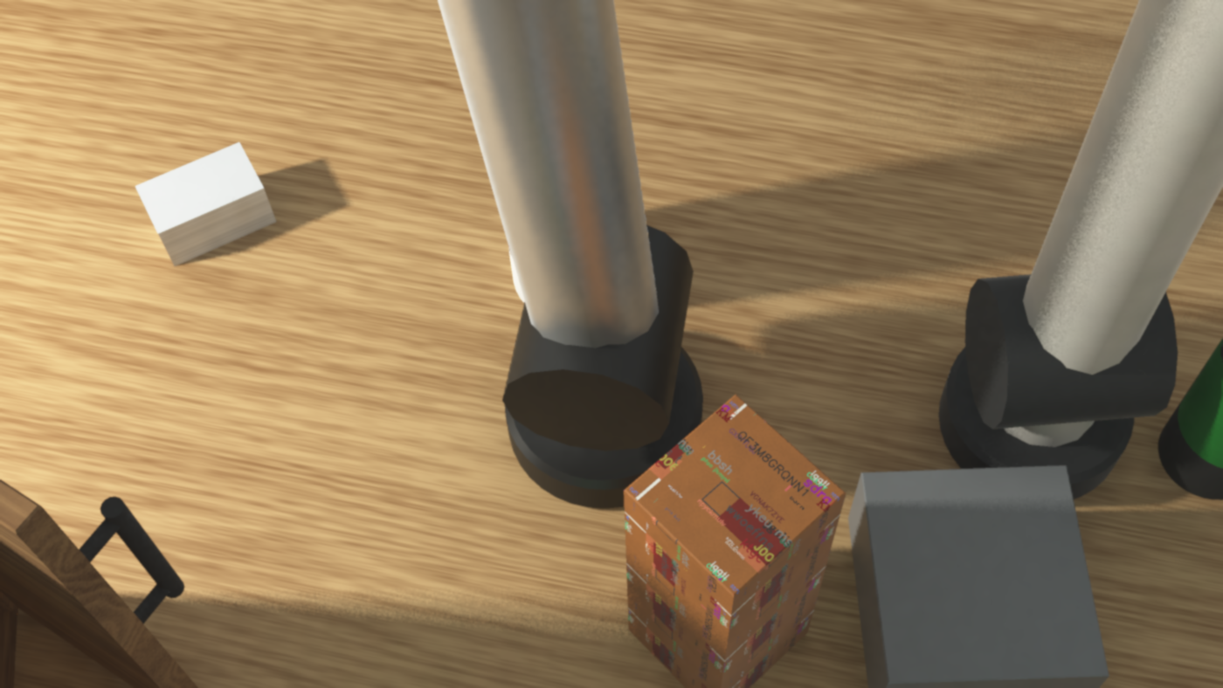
Q: How wide does the block seen at (206, 203) measure?
(A) 0.04 meters
(B) 0.14 meters
(C) 0.26 meters
(D) 0.07 meters
A: (D) 0.07 meters
Q: Check which of the box seen at (727, 549) and the block seen at (206, 203) is farther from the camera.
(A) the box
(B) the block
A: (B) the block
Q: Say how far the block seen at (206, 203) is from the box seen at (727, 549).
(A) 0.47 meters
(B) 0.71 meters
A: (A) 0.47 meters
